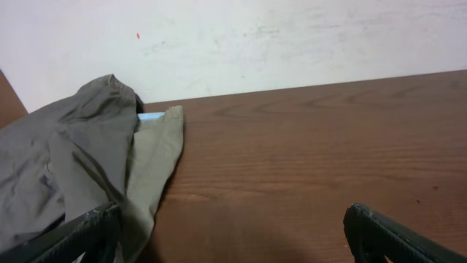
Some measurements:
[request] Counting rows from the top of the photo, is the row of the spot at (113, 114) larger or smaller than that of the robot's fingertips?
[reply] smaller
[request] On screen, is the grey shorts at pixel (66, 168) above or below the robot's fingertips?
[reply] above
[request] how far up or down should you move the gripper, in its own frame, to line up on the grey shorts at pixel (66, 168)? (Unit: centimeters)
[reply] 6.4 centimeters down
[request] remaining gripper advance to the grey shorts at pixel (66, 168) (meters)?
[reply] 0.123 meters
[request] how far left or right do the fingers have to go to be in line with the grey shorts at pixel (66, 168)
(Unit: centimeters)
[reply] 16.8 centimeters to the left
